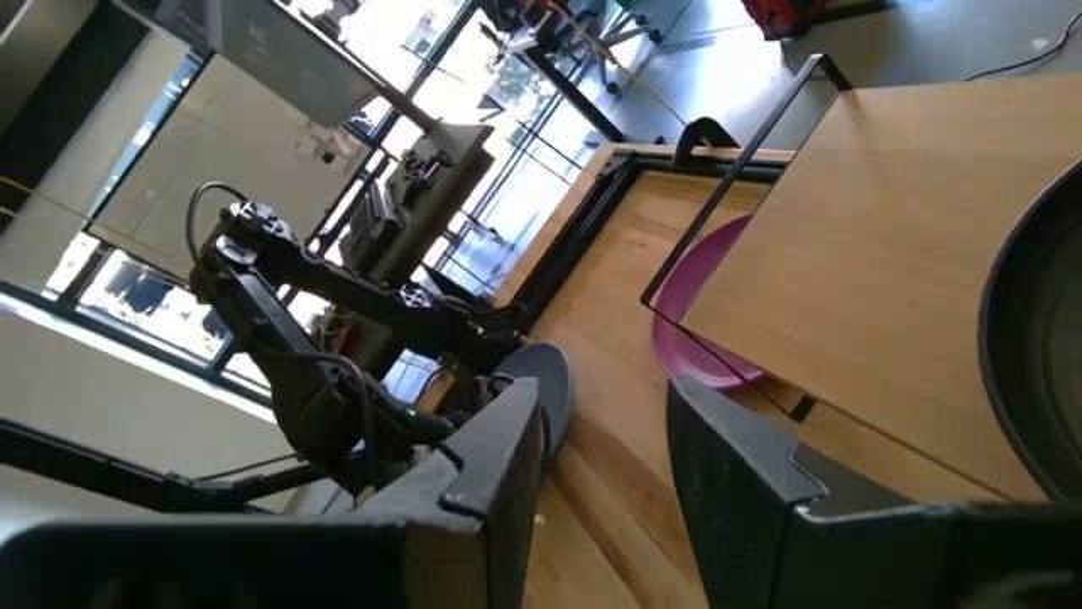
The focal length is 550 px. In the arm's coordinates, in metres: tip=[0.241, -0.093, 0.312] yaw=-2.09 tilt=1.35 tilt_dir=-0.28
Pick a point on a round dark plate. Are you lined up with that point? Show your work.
Round dark plate: pixel (1032, 303)
Spot straight below the gripper: below the picture
Error right in the picture ≈ 0.082 m
Error up in the picture ≈ 0.066 m
Picture right, in the arm's axes = (cos(yaw), sin(yaw)) = (cos(-2.09), sin(-2.09)) = (-0.496, -0.868)
Picture up, in the arm's axes = (-sin(yaw), cos(yaw)) = (0.868, -0.496)
Move = error right · picture right + error up · picture up = 0.082 · (-0.496, -0.868) + 0.066 · (0.868, -0.496) = (0.017, -0.104) m
Goal = tip + move = (0.241, -0.093) + (0.017, -0.104) = (0.258, -0.197) m
Length of the move = √(0.017² + (-0.104)²) = 0.105 m
Lined up (within 0.02 m)? 0.105 ≥ 0.02, so no
